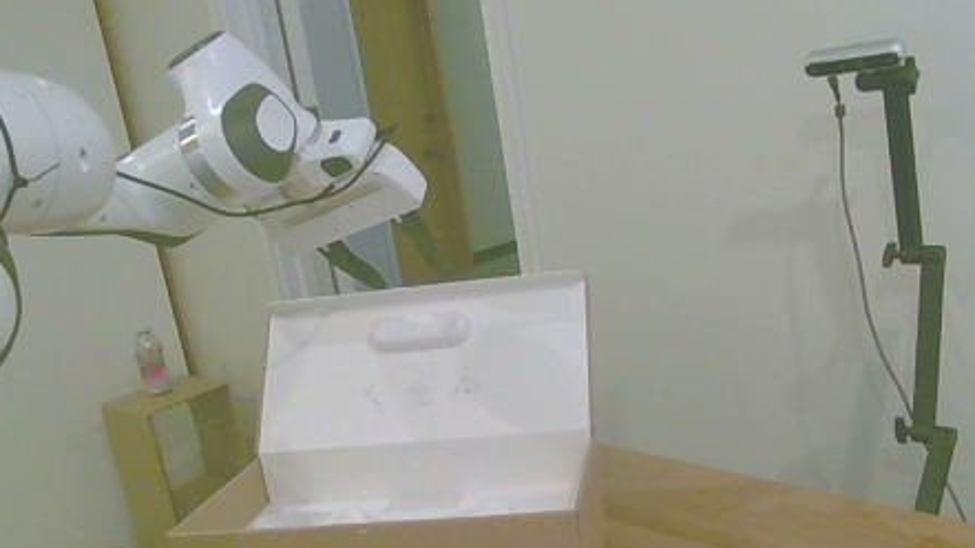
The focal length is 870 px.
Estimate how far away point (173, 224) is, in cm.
82.3
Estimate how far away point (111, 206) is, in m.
0.76
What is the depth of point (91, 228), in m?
0.74
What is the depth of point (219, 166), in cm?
78.4
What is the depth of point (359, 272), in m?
1.05
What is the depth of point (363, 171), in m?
0.91
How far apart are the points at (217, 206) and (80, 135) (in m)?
0.23
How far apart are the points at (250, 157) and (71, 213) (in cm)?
20.2
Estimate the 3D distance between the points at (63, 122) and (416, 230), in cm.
44.4
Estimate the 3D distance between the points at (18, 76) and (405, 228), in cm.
45.1
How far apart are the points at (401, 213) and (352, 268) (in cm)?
11.9
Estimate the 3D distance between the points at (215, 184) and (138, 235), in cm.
9.6
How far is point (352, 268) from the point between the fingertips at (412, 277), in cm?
7.1
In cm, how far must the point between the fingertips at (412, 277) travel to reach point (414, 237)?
7.9
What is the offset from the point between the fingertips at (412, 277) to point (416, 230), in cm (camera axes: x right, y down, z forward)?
1.9, -5.0, -7.1
